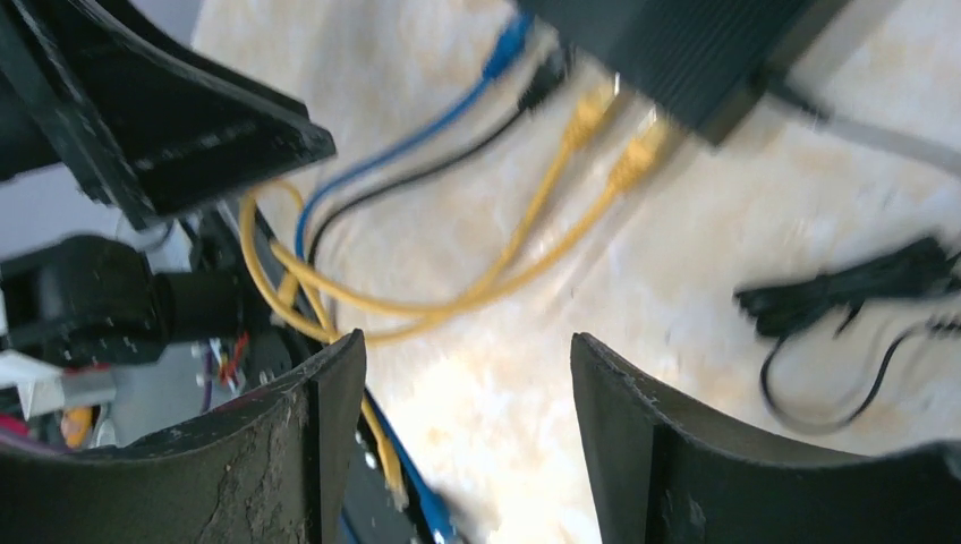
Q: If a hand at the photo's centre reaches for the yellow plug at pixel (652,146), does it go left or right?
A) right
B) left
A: A
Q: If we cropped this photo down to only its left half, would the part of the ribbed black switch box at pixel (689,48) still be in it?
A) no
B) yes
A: A
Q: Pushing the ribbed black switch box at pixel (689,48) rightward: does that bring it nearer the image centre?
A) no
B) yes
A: A
